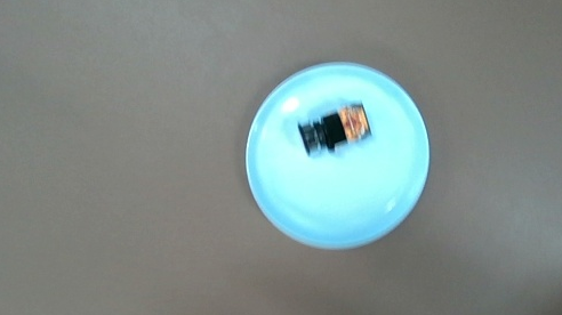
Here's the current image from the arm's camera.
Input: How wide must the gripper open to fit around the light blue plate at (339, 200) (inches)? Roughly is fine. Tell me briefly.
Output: The light blue plate at (339, 200) is approximately 7 in in width.
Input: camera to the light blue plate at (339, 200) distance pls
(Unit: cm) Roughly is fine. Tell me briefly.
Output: The camera is separated from the light blue plate at (339, 200) by 47 cm.
